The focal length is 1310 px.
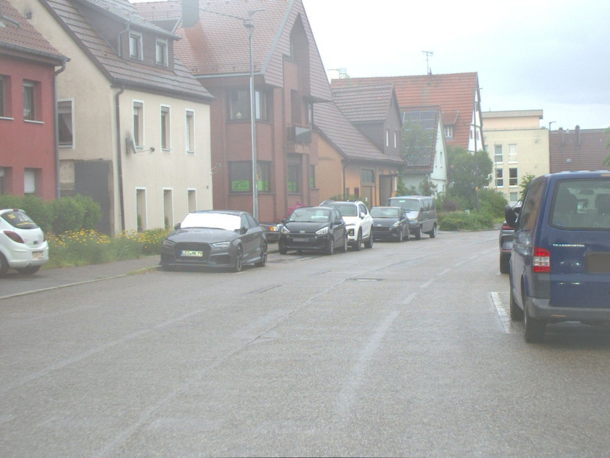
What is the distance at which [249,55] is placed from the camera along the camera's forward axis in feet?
182

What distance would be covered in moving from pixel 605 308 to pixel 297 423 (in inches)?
224

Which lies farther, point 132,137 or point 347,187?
point 347,187

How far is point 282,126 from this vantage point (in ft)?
185

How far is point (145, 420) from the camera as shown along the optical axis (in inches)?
373

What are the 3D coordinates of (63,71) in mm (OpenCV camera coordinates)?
(-6720, -4331, 36305)

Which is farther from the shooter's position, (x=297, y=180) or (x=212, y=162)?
(x=297, y=180)

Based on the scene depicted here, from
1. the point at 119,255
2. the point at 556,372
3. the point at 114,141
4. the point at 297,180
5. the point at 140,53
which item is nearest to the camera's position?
the point at 556,372

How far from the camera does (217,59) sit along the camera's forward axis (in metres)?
55.6

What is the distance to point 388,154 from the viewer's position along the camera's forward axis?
7631 cm

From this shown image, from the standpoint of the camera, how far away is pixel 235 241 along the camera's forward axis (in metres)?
29.6

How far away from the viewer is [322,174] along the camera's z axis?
2498 inches

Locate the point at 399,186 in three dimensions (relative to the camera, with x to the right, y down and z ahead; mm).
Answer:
(5572, -2471, 76808)

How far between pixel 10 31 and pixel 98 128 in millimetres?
6831

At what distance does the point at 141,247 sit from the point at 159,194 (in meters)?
8.59

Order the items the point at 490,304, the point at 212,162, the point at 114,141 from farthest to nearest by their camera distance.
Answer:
1. the point at 212,162
2. the point at 114,141
3. the point at 490,304

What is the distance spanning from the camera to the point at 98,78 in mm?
40318

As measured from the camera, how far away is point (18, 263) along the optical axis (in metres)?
26.1

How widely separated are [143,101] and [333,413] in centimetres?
3269

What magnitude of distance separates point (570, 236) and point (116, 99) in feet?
91.3

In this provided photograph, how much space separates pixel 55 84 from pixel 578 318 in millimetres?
24437

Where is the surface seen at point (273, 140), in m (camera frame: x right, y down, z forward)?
(-1.32, -3.71, 55.21)

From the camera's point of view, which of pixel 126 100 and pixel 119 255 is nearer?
pixel 119 255
